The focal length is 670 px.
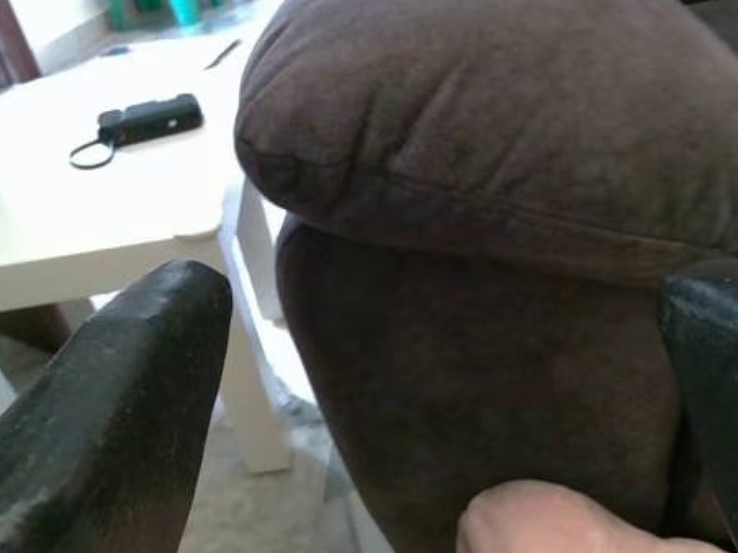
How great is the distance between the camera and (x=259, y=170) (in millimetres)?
275

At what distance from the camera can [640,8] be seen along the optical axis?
273mm

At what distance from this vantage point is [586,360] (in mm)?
353

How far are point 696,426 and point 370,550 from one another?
2.241ft

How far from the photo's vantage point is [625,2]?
0.27 meters

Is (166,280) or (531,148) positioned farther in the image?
(531,148)

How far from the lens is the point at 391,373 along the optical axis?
0.38 meters

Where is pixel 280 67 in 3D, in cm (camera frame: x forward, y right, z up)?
(26.8, -3.6, 8.6)

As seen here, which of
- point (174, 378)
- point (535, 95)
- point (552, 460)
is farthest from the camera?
point (552, 460)

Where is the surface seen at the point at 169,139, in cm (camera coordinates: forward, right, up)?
(77.6, -23.4, 16.2)

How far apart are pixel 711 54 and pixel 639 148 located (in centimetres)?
6.8

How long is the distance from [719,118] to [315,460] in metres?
0.66

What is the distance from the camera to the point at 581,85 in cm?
24.4

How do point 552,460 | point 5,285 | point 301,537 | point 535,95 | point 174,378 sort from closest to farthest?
point 174,378 → point 535,95 → point 552,460 → point 5,285 → point 301,537

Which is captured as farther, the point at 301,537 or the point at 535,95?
the point at 301,537

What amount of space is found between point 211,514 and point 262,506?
58 millimetres

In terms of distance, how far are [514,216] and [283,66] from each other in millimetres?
112

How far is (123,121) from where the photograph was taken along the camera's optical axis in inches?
30.35

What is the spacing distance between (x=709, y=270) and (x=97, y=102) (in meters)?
0.97

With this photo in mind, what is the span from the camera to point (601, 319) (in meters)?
0.34

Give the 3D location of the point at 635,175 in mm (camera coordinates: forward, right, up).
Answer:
(245, 101, 39)

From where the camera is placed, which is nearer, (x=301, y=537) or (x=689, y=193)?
(x=689, y=193)

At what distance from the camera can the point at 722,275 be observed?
0.290 ft
